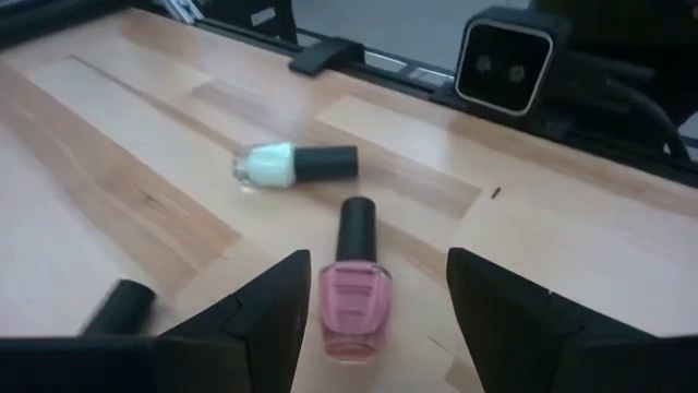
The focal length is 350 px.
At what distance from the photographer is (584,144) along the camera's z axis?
0.18 m

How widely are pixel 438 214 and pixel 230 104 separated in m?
0.16

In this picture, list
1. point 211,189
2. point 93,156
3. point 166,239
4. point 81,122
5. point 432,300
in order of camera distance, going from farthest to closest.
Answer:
1. point 81,122
2. point 93,156
3. point 211,189
4. point 166,239
5. point 432,300

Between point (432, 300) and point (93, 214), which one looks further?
point (93, 214)

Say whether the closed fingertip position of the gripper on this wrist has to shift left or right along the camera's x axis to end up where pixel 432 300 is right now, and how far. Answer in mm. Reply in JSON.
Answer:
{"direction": "right", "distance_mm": 20}

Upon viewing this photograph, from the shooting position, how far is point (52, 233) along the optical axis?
0.552ft

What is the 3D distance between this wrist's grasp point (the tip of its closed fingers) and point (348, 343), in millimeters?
28

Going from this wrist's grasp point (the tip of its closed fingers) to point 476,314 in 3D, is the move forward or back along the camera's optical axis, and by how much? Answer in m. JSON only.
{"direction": "back", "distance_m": 0.022}

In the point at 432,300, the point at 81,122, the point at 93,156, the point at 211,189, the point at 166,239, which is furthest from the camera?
the point at 81,122

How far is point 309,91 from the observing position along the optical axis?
0.24 meters

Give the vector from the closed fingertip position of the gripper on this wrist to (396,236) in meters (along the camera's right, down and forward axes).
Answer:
(0.010, -0.003, 0.044)

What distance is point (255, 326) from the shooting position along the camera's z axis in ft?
0.20

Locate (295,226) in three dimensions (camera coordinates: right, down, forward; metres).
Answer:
(-0.026, 0.012, 0.161)

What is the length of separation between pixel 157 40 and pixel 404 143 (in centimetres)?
27.5

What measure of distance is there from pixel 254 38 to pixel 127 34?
142 mm

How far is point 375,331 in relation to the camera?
4.40 inches

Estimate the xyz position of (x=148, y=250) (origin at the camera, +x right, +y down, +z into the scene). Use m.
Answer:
(-0.091, 0.023, 0.157)

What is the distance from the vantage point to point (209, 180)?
0.613ft

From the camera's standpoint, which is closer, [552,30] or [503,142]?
[552,30]

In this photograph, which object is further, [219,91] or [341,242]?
[219,91]

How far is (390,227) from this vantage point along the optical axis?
157 mm

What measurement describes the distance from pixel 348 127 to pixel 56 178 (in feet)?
0.55

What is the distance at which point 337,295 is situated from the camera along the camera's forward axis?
0.12 meters

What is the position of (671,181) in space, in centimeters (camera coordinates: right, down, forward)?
(15.2, -0.9, 16.5)

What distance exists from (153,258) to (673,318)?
0.20m

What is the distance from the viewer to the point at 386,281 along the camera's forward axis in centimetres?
12.1
